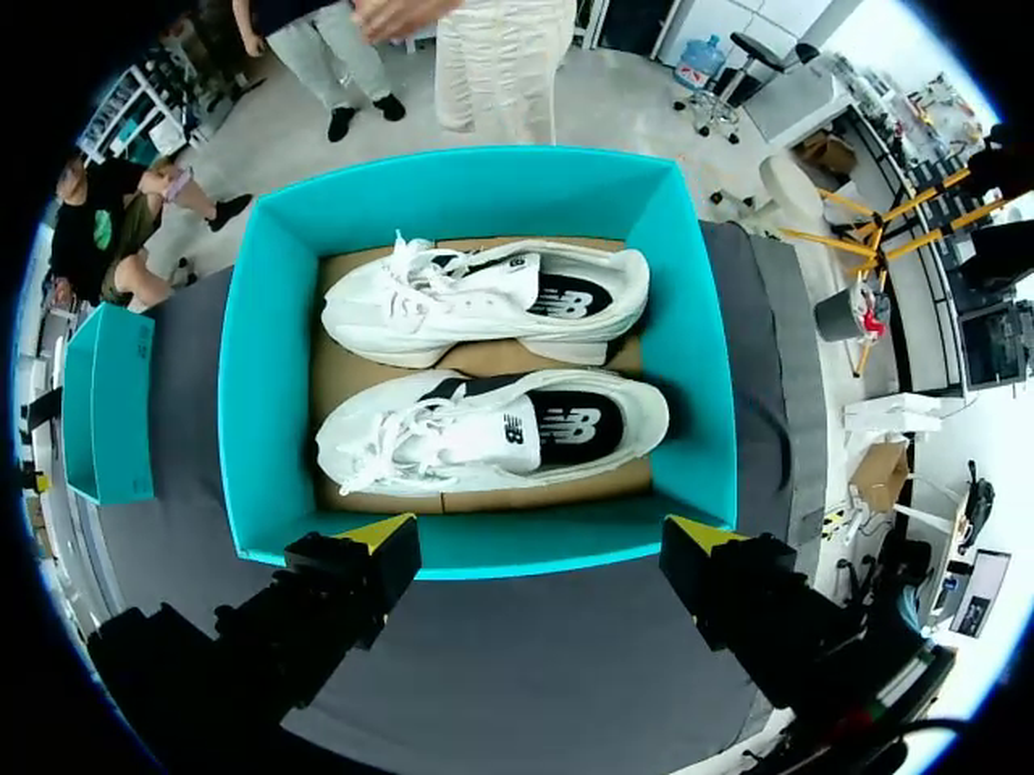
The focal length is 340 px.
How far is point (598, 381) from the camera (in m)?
0.246
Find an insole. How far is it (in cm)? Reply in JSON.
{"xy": [579, 423], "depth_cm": 28.0}
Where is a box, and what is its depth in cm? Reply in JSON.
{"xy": [469, 192], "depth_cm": 25.1}
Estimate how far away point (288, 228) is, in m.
0.231
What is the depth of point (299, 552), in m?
0.063
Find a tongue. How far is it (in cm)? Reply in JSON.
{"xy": [501, 436], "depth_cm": 22.8}
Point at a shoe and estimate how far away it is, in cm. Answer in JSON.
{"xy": [428, 431], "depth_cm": 22.6}
